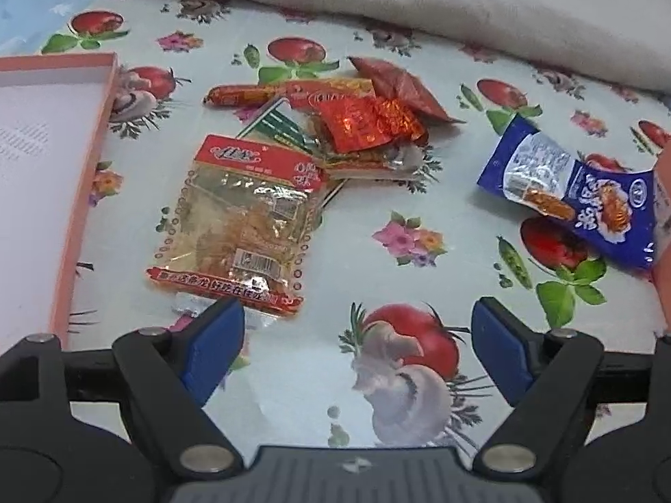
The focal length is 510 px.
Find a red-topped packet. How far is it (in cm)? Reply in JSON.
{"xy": [240, 228], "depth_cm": 34.7}
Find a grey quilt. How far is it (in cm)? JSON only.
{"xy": [556, 0], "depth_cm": 72.4}
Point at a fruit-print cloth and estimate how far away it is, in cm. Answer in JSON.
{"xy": [377, 364], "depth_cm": 30.7}
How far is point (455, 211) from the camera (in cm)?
43.9
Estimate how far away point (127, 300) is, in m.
0.298
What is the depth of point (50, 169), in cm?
35.8
